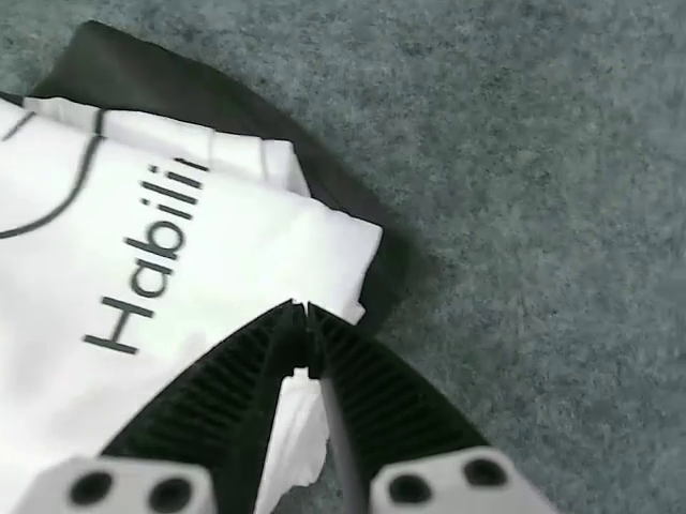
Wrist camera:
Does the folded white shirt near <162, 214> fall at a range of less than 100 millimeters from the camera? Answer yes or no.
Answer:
No.
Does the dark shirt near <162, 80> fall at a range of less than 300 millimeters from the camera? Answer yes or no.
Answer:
Yes.
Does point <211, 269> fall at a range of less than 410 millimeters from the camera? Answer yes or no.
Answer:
Yes.
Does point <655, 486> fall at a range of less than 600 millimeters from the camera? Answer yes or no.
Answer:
Yes.
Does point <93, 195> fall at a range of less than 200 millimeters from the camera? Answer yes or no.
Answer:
Yes.
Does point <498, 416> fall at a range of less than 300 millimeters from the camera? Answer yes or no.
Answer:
Yes.
